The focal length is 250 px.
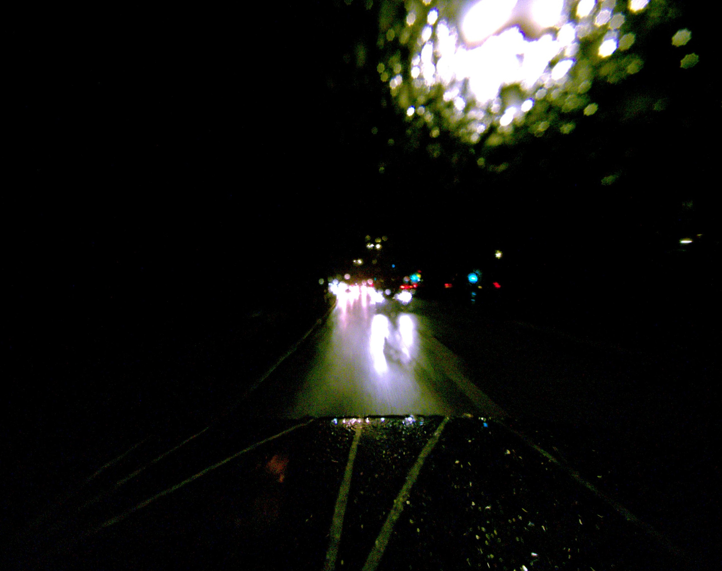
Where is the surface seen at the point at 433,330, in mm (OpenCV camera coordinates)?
(2408, 1445, 8638)

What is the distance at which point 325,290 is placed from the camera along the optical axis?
23.5m

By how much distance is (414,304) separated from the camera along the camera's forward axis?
18.2m

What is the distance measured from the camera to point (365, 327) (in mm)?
9531

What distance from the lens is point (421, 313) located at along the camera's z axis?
13374 millimetres

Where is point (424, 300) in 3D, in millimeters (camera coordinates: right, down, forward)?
(4980, 998, 20491)

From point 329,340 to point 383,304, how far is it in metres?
7.81

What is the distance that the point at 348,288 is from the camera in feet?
149

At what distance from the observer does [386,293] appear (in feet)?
48.9

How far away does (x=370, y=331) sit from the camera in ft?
28.7

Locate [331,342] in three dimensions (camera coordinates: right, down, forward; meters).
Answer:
(-0.91, 1.57, 7.34)

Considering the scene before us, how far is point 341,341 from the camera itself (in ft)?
24.3

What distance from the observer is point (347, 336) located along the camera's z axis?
318 inches

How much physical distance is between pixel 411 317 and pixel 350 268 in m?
58.3
